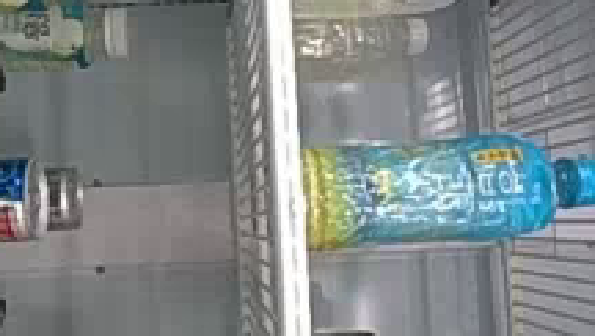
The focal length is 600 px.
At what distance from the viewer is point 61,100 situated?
61.9 centimetres

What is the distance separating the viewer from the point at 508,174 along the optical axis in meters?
0.369

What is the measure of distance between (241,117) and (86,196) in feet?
0.621

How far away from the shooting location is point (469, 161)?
1.213 ft

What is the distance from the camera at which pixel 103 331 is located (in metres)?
0.606

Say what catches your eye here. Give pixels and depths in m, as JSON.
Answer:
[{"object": "blue bottle", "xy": [431, 191], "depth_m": 0.361}]

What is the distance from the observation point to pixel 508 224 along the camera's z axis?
37.4 cm

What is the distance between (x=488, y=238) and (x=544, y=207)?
35mm

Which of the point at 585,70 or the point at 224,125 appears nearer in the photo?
the point at 585,70

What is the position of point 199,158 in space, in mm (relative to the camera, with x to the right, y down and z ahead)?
(-106, -10, 635)

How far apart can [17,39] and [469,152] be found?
0.347 metres

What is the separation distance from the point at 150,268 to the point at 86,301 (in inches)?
3.01

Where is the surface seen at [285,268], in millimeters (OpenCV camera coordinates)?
(-7, 49, 294)

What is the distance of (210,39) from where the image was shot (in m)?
0.644

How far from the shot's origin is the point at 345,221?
0.353 metres

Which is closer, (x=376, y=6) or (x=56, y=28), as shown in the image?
(x=376, y=6)

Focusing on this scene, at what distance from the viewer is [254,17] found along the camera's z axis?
439mm

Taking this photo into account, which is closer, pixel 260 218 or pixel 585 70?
pixel 260 218
